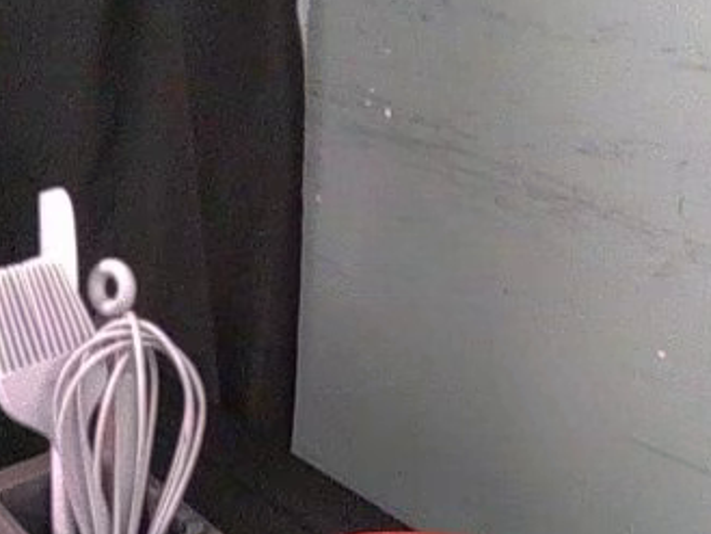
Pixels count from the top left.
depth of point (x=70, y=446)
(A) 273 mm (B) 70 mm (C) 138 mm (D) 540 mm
A

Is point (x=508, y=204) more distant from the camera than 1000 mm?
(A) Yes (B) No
B

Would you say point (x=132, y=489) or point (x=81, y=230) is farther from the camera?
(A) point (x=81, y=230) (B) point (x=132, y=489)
A

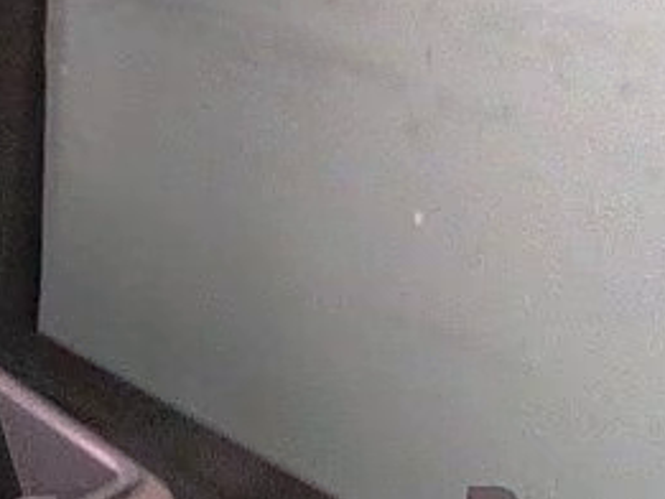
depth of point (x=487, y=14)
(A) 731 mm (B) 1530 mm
A

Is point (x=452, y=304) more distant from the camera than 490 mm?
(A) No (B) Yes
B

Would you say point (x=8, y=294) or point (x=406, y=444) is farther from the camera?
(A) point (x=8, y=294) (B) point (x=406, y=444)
A

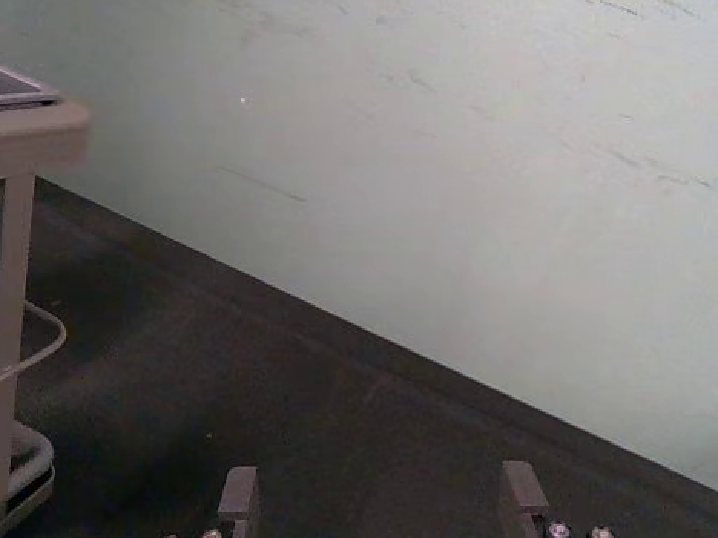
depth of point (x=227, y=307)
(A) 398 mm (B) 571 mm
A

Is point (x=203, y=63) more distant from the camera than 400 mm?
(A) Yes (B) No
A

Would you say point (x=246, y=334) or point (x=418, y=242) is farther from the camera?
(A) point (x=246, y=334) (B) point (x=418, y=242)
B

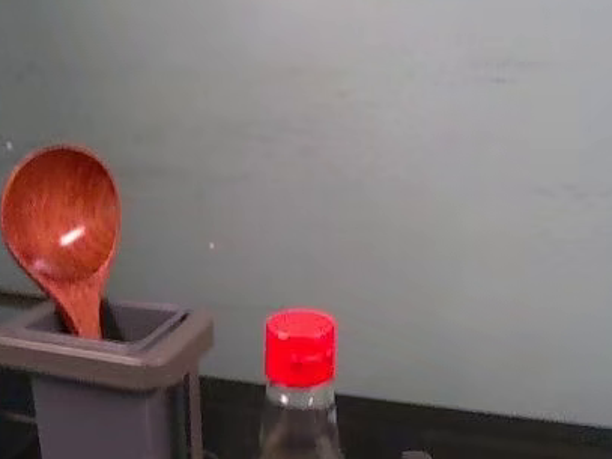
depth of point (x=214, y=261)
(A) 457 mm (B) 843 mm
B

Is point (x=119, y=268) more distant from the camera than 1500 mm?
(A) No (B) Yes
A

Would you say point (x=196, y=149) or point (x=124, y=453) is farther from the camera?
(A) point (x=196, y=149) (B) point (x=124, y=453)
A

